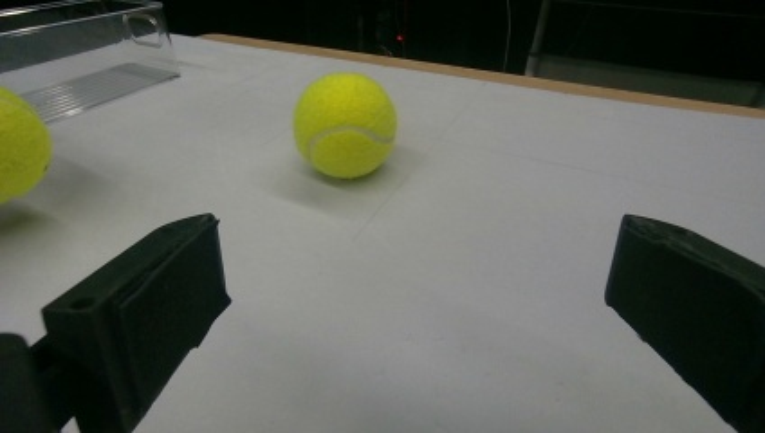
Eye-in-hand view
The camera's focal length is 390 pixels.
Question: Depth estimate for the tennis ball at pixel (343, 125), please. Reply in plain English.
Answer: From where the picture was taken, the tennis ball at pixel (343, 125) is about 22.3 centimetres away.

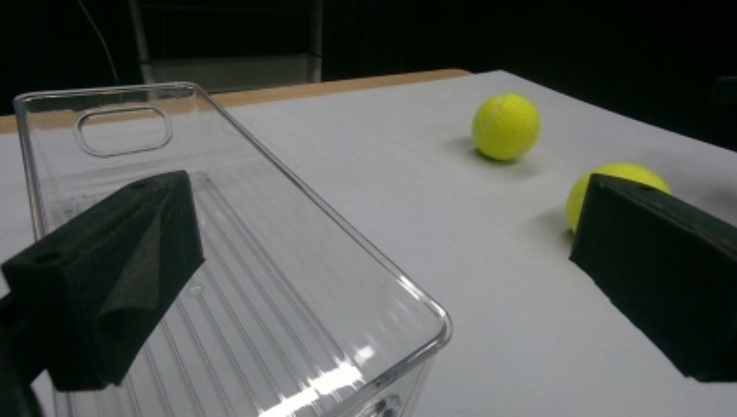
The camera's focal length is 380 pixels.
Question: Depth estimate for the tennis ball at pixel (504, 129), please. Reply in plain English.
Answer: From where the picture was taken, the tennis ball at pixel (504, 129) is about 35.3 centimetres away.

